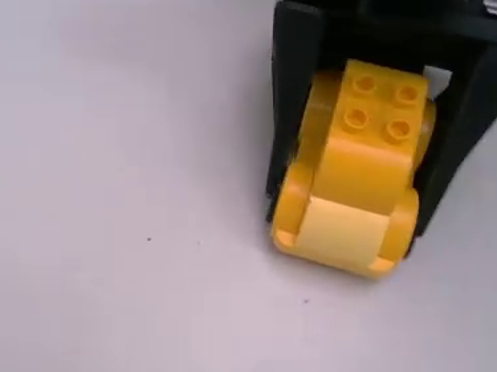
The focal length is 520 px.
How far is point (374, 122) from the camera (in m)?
0.195
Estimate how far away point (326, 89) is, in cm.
22.6
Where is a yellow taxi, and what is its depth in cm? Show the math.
Pixel: (367, 156)
Edge pixels: (332, 266), (382, 66)
Apparent size = sqrt((382 - 332)^2 + (266 - 66)^2) = 206 px
Physical size: about 8.3 cm
Depth = focal length * physical size / apparent size = 520 * 8.3 / 206 = 21.0 cm
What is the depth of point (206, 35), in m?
0.286
